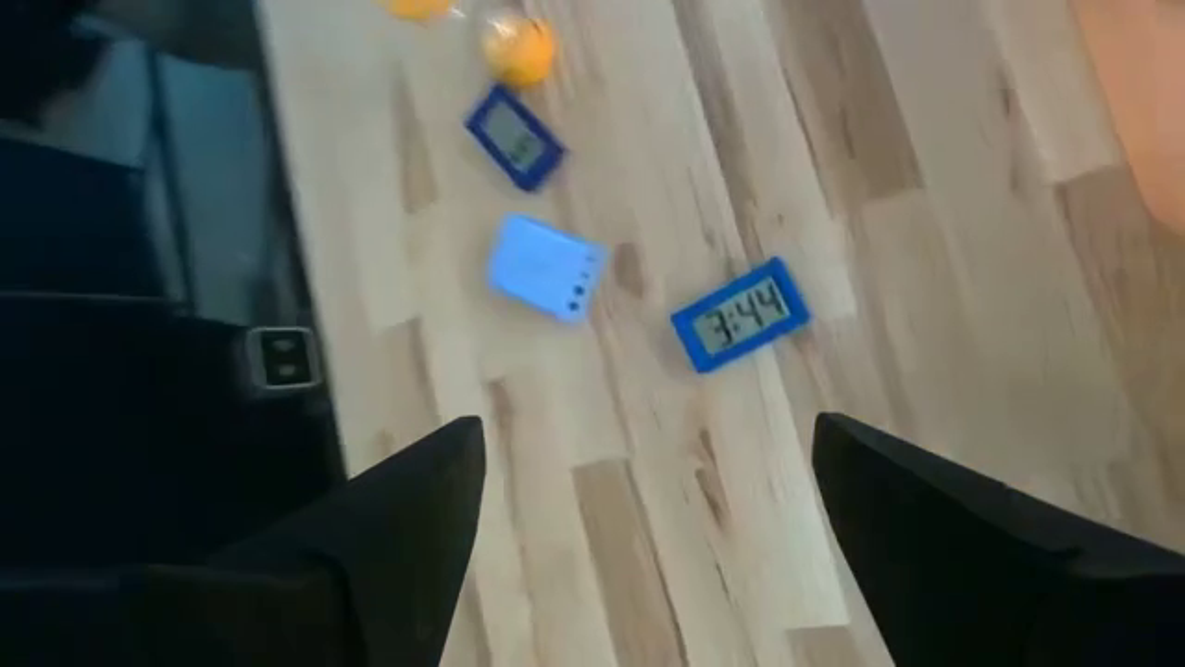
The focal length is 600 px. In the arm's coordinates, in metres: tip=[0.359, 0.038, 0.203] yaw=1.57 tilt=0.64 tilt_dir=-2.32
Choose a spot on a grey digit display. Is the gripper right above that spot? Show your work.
Grey digit display: pixel (754, 308)
Where the gripper would land: (831, 393)
Error right in the picture ≈ -0.034 m
Error up in the picture ≈ 0.042 m
Picture right, in the arm's axes = (cos(yaw), sin(yaw)) = (cos(1.57), sin(1.57)) = (0.001, 1.000)
Picture up, in the arm's axes = (-sin(yaw), cos(yaw)) = (-1.000, 0.001)
Move = error right * picture right + error up * picture up = -0.034 * (0.001, 1.000) + 0.042 * (-1.000, 0.001) = (-0.042, -0.034) m
Target = tip + move = (0.359, 0.038) + (-0.042, -0.034) = (0.317, 0.004) m
Length of the move = sqrt((-0.042)^2 + (-0.034)^2) = 0.054 m
Lined up (within 0.02 m)? 0.054 >= 0.02, so no
